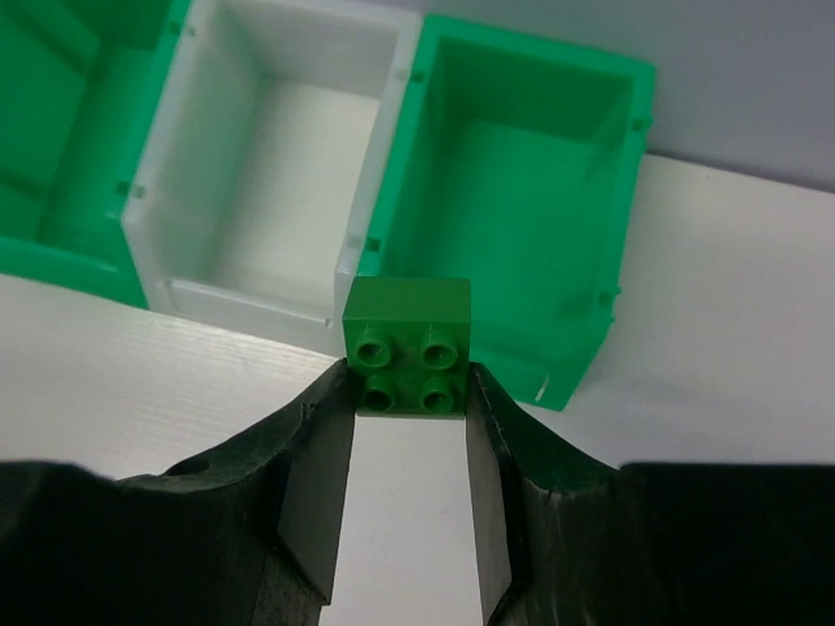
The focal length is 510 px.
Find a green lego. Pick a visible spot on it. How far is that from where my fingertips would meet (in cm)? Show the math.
Where the fingertips would meet: pixel (409, 373), depth ≈ 14.9 cm
Green lego: pixel (407, 325), depth ≈ 12.7 cm
Ahead = object depth − fingertip depth = 12.7 − 14.9 = -2.2 cm
Right of the fingertips ≈ 0.0 cm
Down from the fingertips ≈ -1.5 cm
Straight-line distance = √(ahead² + right² + down²) = √((-2.2)² + 0.0² + (-1.5)²) = 2.7 cm
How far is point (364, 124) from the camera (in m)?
0.334
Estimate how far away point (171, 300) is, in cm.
28.6
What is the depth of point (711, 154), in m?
0.324
